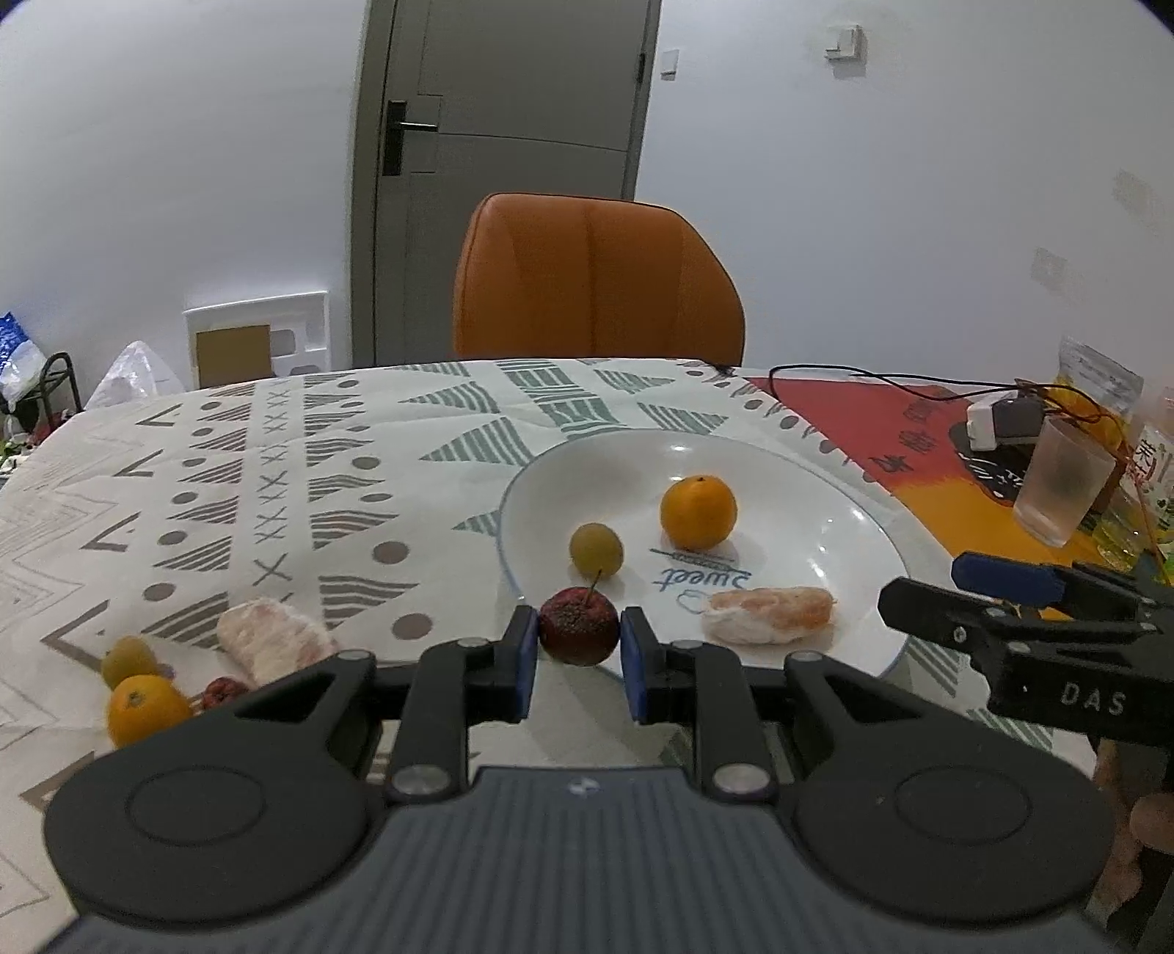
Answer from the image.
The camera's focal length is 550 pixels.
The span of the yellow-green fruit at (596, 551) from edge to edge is 1.0 in.
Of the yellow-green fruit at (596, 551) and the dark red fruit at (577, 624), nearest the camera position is the dark red fruit.
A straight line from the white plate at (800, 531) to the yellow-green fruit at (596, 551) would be 5.1 in long.
